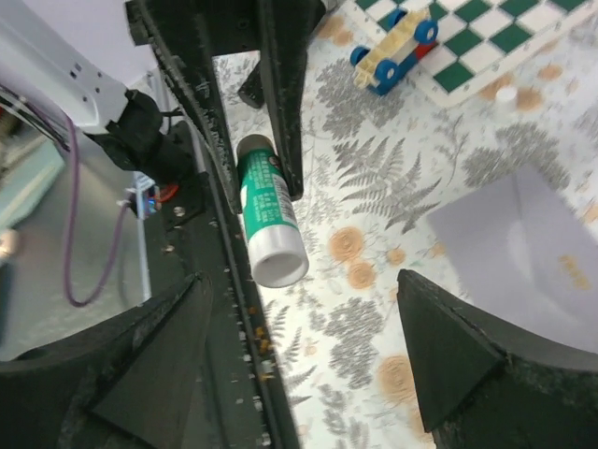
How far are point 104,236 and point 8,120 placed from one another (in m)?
0.536

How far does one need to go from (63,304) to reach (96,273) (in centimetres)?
7.2

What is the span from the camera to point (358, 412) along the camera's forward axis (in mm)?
357

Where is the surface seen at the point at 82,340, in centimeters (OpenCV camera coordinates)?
(-4.5, 2.4, 8.4)

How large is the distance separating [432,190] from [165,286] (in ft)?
1.144

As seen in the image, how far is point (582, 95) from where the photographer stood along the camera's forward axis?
0.388m

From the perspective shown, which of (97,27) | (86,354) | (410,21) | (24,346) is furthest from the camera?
(97,27)

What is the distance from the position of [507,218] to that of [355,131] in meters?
0.210

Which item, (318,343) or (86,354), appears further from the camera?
(318,343)

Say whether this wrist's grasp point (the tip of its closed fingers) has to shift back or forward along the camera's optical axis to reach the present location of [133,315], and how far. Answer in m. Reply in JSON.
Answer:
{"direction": "back", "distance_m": 0.049}

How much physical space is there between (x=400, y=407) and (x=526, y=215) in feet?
0.674

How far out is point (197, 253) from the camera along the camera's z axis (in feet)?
1.734

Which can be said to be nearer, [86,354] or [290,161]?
[86,354]

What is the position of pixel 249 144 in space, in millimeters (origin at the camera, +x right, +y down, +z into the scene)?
(-21, -34, 175)

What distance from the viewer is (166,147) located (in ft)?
1.872

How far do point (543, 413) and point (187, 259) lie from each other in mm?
510

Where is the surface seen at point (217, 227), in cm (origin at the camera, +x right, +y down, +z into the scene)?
(-10.7, 0.4, 53.4)

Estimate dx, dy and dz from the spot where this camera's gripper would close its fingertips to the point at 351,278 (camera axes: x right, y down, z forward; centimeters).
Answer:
(5.3, 3.6, 26.8)

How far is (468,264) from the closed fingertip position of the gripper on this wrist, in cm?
26.9

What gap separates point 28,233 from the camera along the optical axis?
2.477ft

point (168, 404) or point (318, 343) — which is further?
point (318, 343)

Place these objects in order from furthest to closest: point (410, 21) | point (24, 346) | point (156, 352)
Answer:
point (24, 346) → point (410, 21) → point (156, 352)

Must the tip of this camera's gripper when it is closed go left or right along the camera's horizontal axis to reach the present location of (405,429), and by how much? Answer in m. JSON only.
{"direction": "right", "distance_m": 0.088}

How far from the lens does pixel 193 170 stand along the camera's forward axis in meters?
0.599

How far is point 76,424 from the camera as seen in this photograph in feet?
0.210

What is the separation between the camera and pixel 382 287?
397 millimetres

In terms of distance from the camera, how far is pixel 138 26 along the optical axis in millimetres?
176
